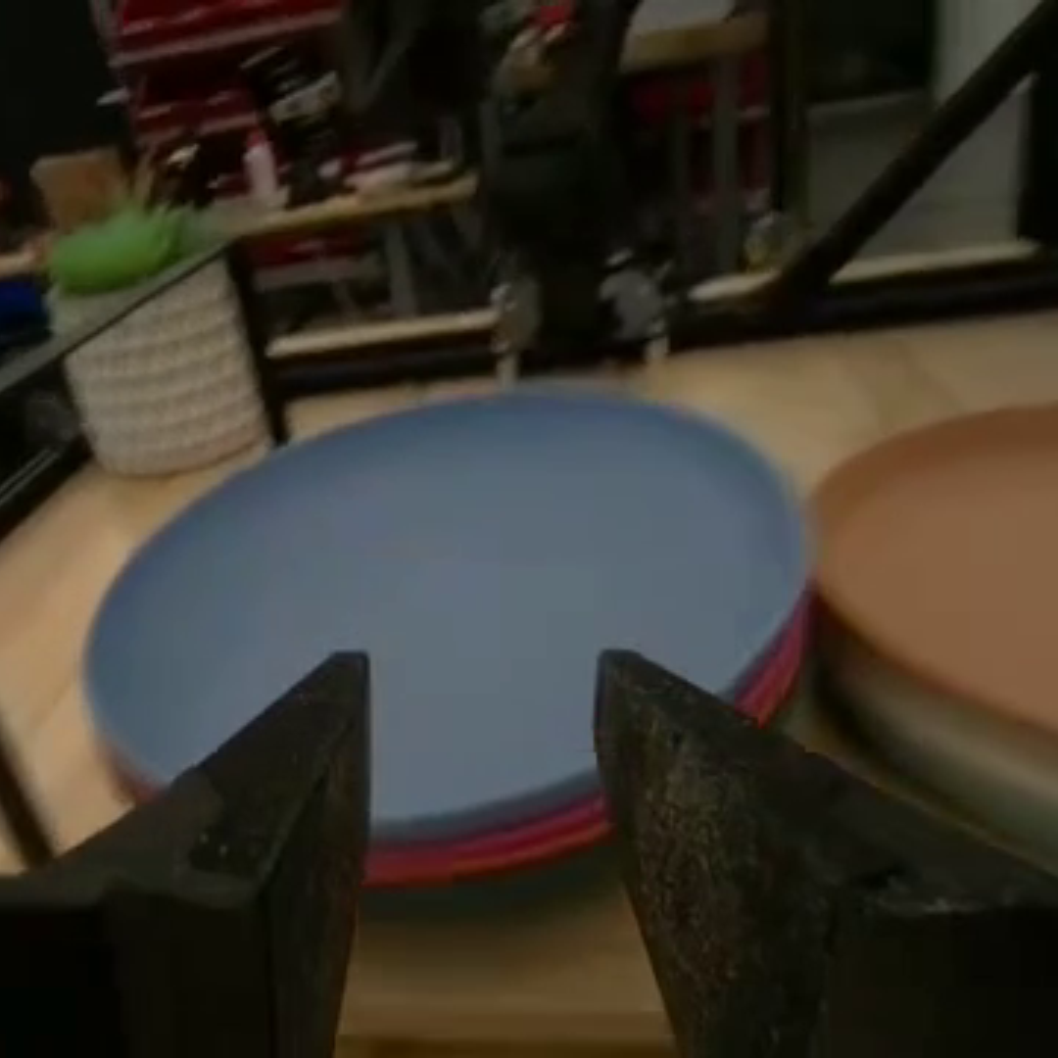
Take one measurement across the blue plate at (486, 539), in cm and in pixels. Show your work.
True size ≈ 19.2 cm
Edge pixels: (94, 716), (801, 527)
Size in the image = √((801 - 94)² + (716 - 527)²) = 732 px
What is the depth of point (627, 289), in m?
0.681
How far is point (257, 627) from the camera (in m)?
0.304
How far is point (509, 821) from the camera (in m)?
0.196
